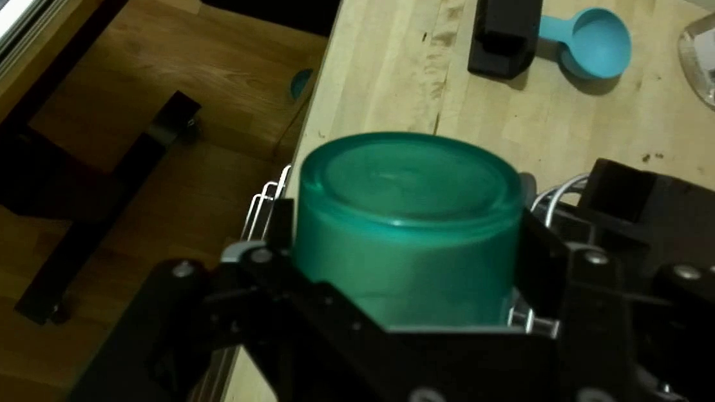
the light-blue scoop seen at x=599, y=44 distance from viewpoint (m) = 0.474
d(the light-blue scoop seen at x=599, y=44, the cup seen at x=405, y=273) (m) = 0.461
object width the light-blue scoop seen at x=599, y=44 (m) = 0.076
